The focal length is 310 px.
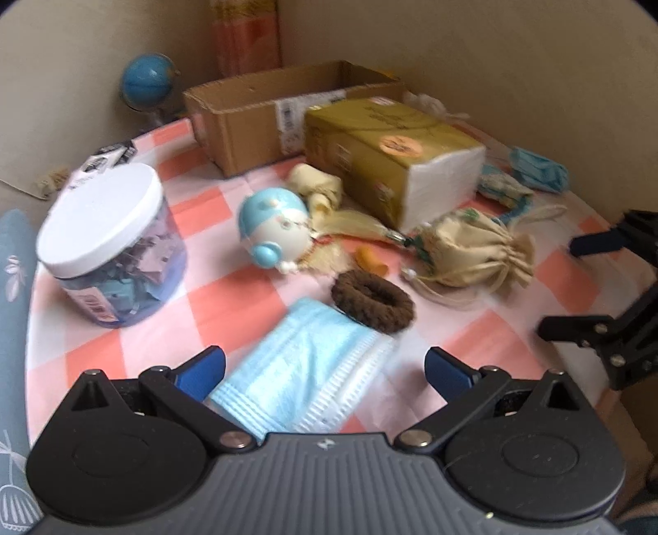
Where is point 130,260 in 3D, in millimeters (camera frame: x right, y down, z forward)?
(-112, -9, 151)

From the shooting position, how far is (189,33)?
2.635ft

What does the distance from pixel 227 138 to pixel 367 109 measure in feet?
0.410

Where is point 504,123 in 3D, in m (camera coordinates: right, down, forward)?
(0.246, -0.210, 0.330)

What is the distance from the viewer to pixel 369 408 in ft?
0.460

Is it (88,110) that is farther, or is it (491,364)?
(88,110)

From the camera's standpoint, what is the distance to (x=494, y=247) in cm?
17.1

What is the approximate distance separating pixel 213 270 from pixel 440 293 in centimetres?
15.3

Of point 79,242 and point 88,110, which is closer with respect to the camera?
point 79,242

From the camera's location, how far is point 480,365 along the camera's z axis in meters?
0.151

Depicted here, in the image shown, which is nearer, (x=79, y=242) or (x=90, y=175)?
(x=79, y=242)

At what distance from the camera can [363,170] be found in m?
0.215

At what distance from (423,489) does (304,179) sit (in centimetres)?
21.3

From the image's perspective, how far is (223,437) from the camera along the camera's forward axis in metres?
0.061

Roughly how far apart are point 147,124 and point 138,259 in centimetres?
105.6

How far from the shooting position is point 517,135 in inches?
12.66

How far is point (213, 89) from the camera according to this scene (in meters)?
0.305

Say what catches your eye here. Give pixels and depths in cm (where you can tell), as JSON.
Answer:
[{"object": "folded light blue face mask", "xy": [304, 370], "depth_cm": 12.3}, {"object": "brown scrunchie", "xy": [372, 301]}, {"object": "white lid", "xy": [107, 242], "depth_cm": 13.1}, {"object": "blue-and-white toy", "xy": [273, 229], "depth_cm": 17.2}]
